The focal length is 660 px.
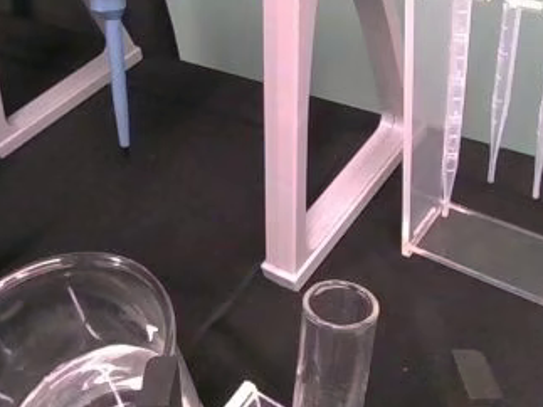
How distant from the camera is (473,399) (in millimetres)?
151

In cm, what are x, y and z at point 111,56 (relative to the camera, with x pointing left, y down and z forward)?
(9.1, -8.4, 37.3)

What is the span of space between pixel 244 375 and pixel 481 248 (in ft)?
0.514

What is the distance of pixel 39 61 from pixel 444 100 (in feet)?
1.425

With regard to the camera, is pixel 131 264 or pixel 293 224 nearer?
pixel 131 264

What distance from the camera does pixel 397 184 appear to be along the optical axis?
45.0 centimetres

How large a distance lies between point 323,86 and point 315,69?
1.10 inches

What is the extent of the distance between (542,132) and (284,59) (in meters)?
0.127

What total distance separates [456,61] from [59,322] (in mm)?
218

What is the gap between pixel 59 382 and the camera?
31.2cm

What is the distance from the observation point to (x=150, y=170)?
1.618ft

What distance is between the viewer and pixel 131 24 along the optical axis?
91.2 centimetres

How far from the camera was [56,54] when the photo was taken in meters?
0.638

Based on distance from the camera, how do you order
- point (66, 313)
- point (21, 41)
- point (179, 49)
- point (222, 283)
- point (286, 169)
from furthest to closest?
point (179, 49) > point (21, 41) > point (222, 283) > point (286, 169) > point (66, 313)

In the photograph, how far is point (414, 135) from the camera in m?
0.344

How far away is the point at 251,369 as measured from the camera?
36.1cm

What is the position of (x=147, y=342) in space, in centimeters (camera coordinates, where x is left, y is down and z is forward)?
(5.7, 6.3, 30.6)

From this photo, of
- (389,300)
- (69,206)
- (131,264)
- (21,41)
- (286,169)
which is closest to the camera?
(131,264)

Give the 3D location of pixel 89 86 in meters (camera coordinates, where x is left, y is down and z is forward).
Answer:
(0.159, -0.102, 0.572)

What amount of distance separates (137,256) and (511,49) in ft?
0.852

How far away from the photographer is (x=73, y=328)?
29.9 centimetres

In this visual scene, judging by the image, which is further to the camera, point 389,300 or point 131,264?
point 389,300

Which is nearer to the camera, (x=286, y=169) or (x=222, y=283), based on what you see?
(x=286, y=169)
